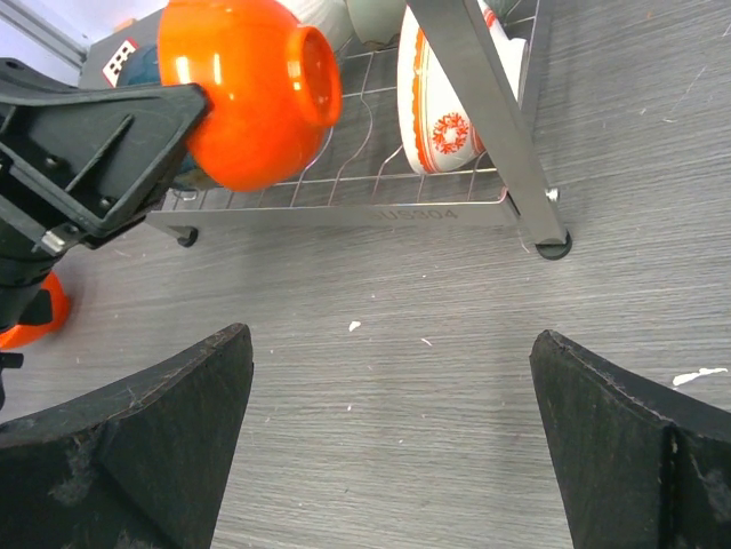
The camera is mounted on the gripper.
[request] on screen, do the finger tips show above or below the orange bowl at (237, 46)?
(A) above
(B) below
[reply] B
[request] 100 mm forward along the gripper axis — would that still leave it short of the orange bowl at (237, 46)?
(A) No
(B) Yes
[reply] B
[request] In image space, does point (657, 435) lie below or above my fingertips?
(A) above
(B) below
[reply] B
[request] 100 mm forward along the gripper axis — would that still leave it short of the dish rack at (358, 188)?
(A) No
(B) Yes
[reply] B
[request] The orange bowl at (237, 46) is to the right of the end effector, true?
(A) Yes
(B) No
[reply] B
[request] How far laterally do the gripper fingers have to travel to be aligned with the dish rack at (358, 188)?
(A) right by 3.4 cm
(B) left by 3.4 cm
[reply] B
